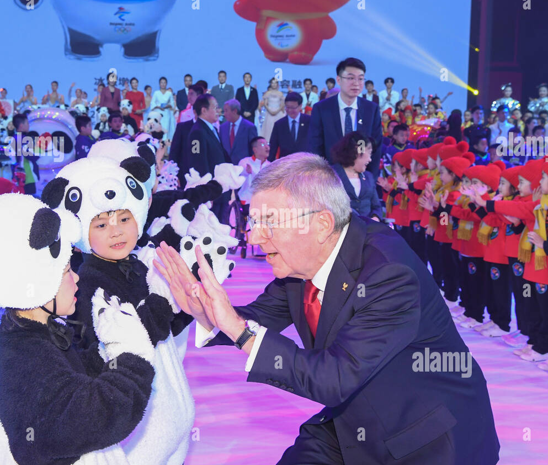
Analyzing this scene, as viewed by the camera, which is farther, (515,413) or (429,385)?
(515,413)

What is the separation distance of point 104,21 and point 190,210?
13712 millimetres

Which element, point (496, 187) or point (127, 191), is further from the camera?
point (496, 187)

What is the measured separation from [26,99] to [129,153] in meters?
13.3

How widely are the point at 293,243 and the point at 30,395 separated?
84 cm

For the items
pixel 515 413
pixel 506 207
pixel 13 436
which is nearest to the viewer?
pixel 13 436

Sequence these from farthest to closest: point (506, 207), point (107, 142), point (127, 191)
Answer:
1. point (506, 207)
2. point (107, 142)
3. point (127, 191)

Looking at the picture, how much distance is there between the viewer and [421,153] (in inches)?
289

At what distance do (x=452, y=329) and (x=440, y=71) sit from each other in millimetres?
14195

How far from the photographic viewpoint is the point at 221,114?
13.8 metres

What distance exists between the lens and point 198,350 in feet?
17.8

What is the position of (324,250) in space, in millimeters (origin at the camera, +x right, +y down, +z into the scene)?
(154, 56, 2178)

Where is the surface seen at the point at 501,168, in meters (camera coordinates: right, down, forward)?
(2.00, -0.56, 6.29)

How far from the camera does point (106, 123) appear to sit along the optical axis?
1138 centimetres

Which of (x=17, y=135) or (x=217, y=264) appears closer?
(x=217, y=264)

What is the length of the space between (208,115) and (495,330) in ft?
11.3

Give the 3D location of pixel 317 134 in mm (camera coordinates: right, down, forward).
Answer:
(366, -820, 6032)

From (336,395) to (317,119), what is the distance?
429 cm

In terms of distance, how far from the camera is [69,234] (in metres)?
1.96

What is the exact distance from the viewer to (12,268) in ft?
5.80

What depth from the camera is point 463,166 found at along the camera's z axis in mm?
6413

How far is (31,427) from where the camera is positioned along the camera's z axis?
1684 mm

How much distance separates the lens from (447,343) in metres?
2.17
